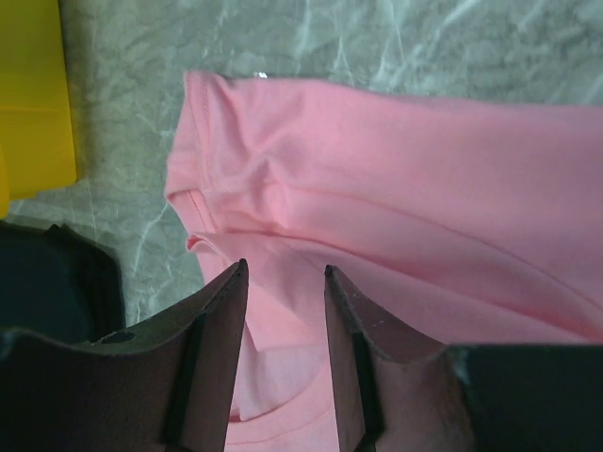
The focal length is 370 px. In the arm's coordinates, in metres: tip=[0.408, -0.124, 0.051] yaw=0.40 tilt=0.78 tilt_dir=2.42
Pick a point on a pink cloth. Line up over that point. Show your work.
Pink cloth: at (457, 207)
Spot straight below the gripper: (311, 256)
Error right in the picture ≈ 0.061 m
Error up in the picture ≈ 0.027 m
Picture right, in the arm's axes = (cos(yaw), sin(yaw)) = (cos(0.40), sin(0.40)) = (0.921, 0.389)
Picture up, in the arm's axes = (-sin(yaw), cos(yaw)) = (-0.389, 0.921)
Move = error right × picture right + error up × picture up = 0.061 × (0.921, 0.389) + 0.027 × (-0.389, 0.921) = (0.046, 0.049) m
Target = tip + move = (0.408, -0.124) + (0.046, 0.049) = (0.454, -0.075) m
Length of the move = √(0.046² + 0.049²) = 0.067 m
Lined up before the move (within 0.02 m)? 0.067 ≥ 0.02, so no
